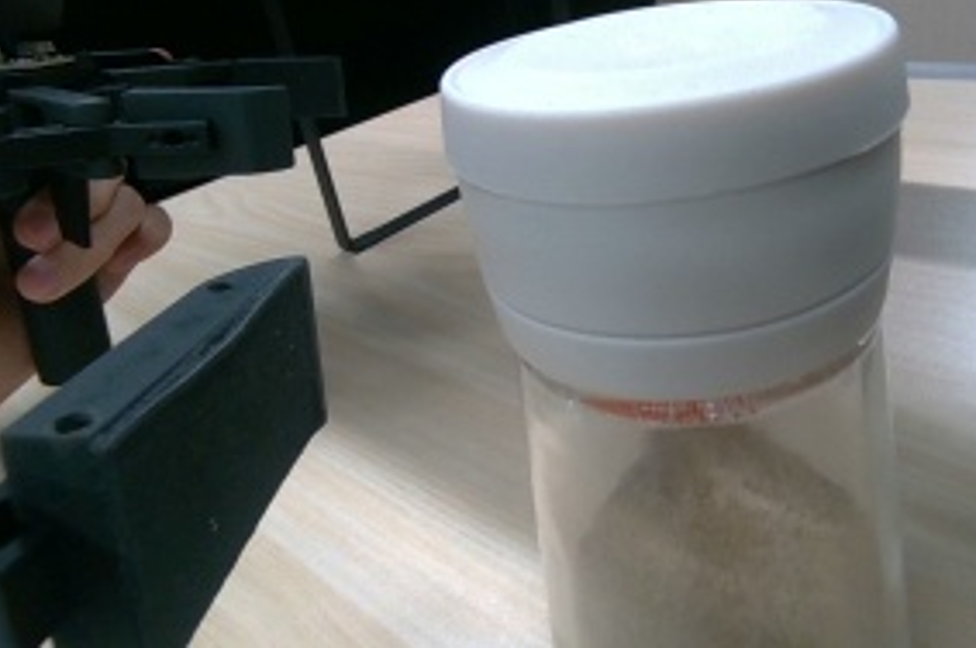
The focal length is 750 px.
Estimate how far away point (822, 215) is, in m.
0.08
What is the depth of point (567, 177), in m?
0.08
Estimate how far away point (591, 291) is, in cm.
8.6
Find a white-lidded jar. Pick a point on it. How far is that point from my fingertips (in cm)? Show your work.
Where the fingertips would meet: pixel (651, 277), depth: about 11.2 cm
White-lidded jar: pixel (670, 132), depth: about 7.6 cm
Forward = object depth - fingertip depth = 7.6 - 11.2 = -3.6 cm
Right of the fingertips: about -0.1 cm
Down from the fingertips: about -1.7 cm
Distance = sqrt(forward^2 + right^2 + down^2) = sqrt((-3.6)^2 + (-0.1)^2 + (-1.7)^2) = 4.0 cm
